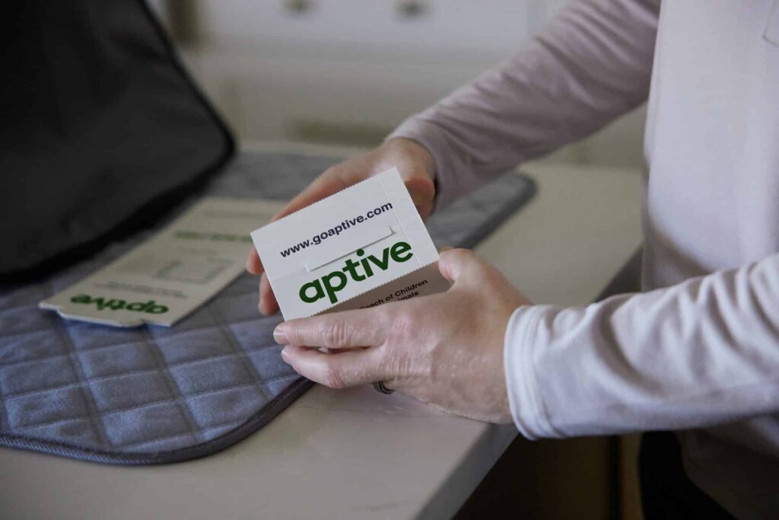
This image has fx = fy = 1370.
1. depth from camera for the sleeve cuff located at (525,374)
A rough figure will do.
Close to 89 centimetres.
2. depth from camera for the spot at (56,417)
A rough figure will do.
Close to 100 centimetres.
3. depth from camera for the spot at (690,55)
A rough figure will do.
Close to 101 centimetres.
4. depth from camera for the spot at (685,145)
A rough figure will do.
Close to 102 centimetres.
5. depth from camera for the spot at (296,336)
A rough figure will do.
Close to 98 centimetres.
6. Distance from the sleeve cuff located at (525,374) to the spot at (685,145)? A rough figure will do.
~25 centimetres
